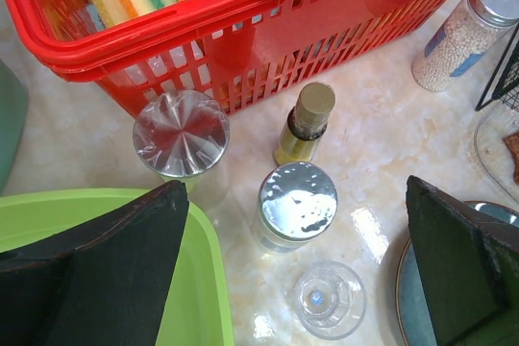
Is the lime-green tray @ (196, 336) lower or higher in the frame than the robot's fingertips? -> lower
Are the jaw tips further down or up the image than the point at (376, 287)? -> up
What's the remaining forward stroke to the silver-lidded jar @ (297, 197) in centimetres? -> 6.1
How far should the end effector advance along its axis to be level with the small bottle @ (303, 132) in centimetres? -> 13.5
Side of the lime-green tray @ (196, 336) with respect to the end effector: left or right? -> left
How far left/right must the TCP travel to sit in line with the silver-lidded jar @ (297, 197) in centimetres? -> right by 0.2
